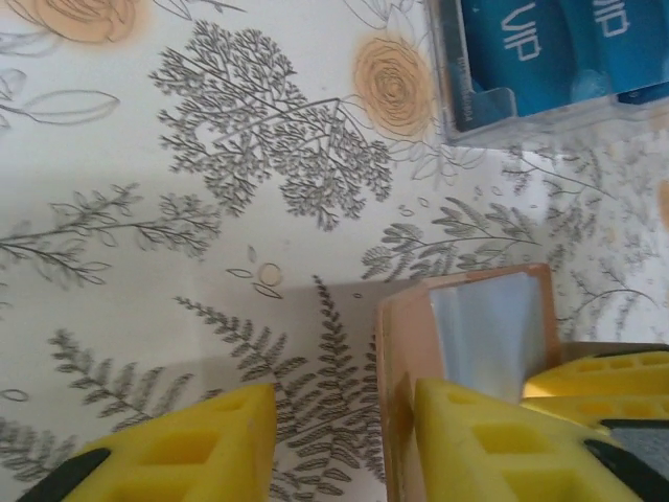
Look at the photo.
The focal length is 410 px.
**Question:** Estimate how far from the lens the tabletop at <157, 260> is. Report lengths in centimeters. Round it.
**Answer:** The depth of the tabletop at <157, 260> is 11 centimeters.

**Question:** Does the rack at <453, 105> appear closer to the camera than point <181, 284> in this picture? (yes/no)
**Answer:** No.

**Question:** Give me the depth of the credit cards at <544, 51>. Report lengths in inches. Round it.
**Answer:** The credit cards at <544, 51> appears at a camera distance of 6 inches.

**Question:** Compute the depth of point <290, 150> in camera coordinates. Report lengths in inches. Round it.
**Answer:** Measured from the camera, point <290, 150> is 5 inches away.

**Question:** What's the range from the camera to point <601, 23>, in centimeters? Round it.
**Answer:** From the viewpoint of this photo, point <601, 23> is 15 centimeters away.

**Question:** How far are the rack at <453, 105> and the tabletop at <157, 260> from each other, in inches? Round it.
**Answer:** The tabletop at <157, 260> lies at a distance from the rack at <453, 105> of about 5 inches.

